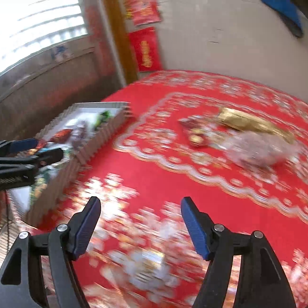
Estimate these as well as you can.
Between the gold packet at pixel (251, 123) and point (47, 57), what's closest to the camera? The gold packet at pixel (251, 123)
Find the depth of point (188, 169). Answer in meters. 0.210 meters
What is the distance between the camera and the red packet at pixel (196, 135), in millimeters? 248 millimeters
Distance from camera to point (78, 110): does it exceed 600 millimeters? Nope
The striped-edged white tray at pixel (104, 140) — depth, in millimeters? 276 millimeters
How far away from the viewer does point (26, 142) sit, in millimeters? 169 millimeters
